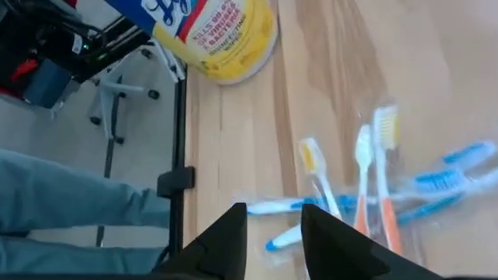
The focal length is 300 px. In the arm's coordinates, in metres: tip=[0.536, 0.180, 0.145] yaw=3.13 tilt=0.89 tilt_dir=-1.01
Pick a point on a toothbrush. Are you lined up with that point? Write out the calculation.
Toothbrush: pixel (386, 114)
Spot straight below the gripper: (368, 244)
Offset right in the picture ≈ 0.032 m
Offset up in the picture ≈ 0.084 m
Picture right, in the arm's axes = (cos(yaw), sin(yaw)) = (cos(3.13), sin(3.13)) = (-1.000, 0.012)
Picture up, in the arm's axes = (-sin(yaw), cos(yaw)) = (-0.012, -1.000)
Move = offset right × picture right + offset up × picture up = 0.032 × (-1.000, 0.012) + 0.084 × (-0.012, -1.000) = (-0.033, -0.084) m
Target = tip + move = (0.536, 0.180) + (-0.033, -0.084) = (0.503, 0.096) m
Distance to move = √((-0.033)² + (-0.084)²) = 0.090 m
Lined up (within 0.02 m)? 0.090 ≥ 0.02, so no
